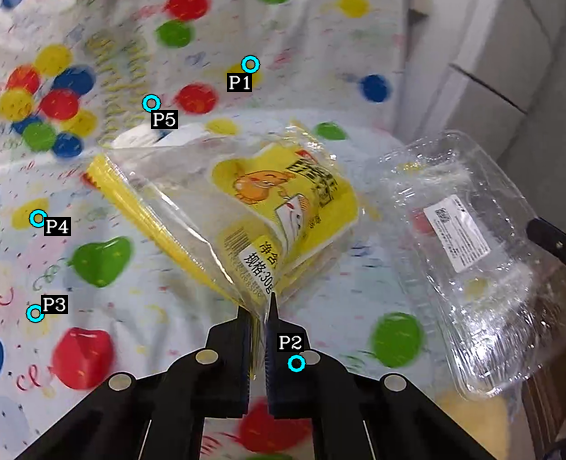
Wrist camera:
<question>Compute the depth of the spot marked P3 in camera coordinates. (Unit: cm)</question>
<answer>Approximately 12.6 centimetres</answer>
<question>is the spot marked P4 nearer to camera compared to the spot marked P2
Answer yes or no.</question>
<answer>No</answer>
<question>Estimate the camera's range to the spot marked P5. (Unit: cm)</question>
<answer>Approximately 28.8 centimetres</answer>
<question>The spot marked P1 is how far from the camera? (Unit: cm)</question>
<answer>Approximately 30.5 centimetres</answer>
